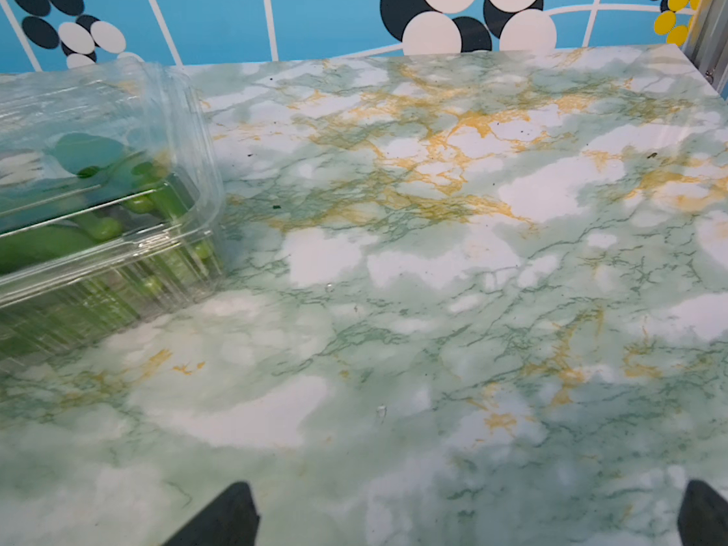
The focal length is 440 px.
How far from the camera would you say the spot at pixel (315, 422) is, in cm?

19.4

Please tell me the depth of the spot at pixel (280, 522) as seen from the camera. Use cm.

17.3

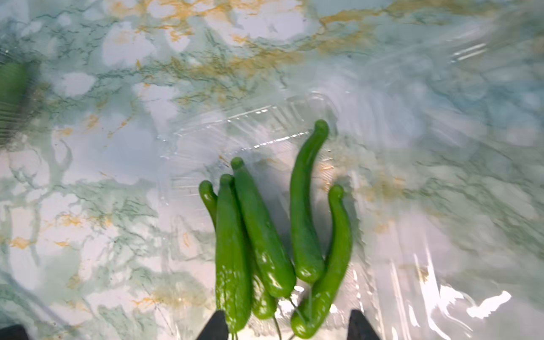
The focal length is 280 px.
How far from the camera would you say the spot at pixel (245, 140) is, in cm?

23.3

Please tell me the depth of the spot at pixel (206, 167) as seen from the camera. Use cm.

24.1

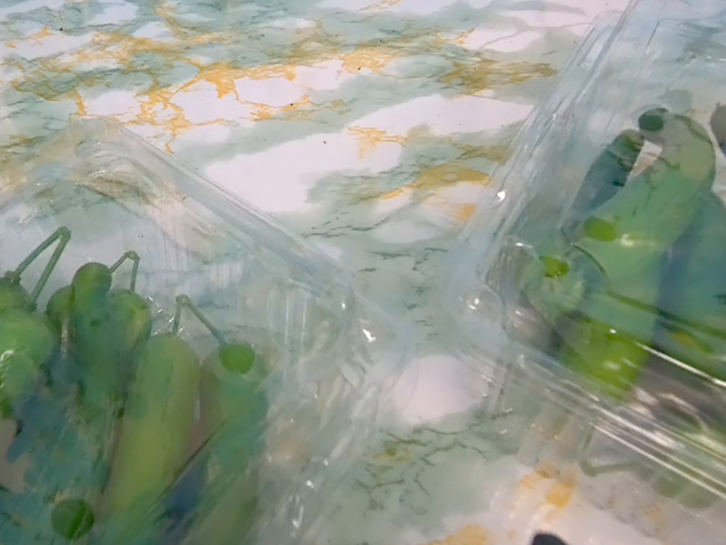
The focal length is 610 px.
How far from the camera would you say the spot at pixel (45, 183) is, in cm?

26.2

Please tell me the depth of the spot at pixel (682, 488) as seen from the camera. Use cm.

20.9

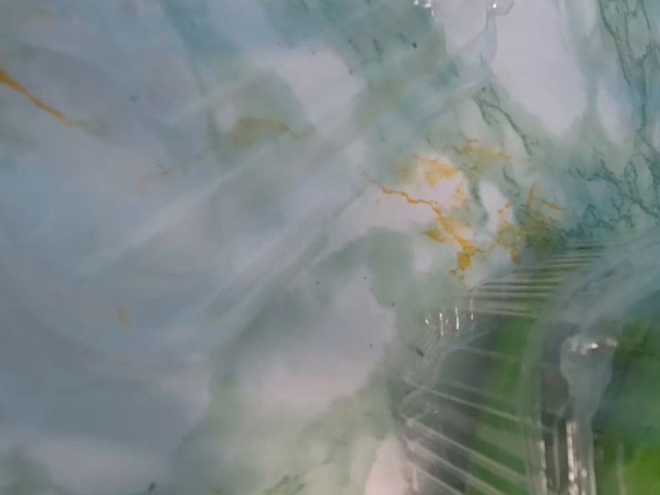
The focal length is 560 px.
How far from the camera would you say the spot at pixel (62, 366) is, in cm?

9.7

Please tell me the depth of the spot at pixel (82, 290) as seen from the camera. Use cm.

9.8

